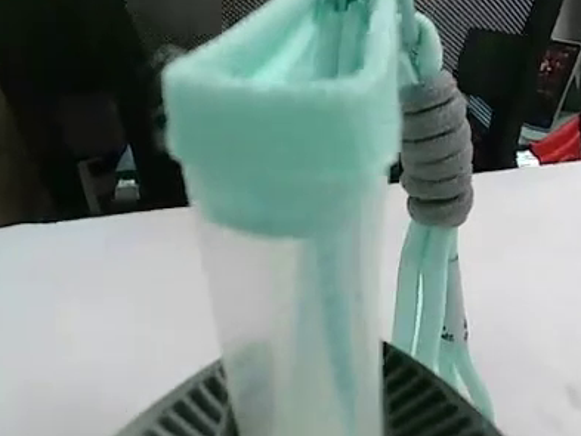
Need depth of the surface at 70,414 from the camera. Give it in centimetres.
Approx. 29.2 cm.

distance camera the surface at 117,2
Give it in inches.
Approx. 23.8 in.

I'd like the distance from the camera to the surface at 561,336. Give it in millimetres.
Approx. 321 mm.

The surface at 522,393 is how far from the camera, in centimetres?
Approx. 29.5 cm.

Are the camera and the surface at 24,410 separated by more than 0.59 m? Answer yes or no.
No.

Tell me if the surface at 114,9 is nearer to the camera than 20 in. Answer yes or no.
No.

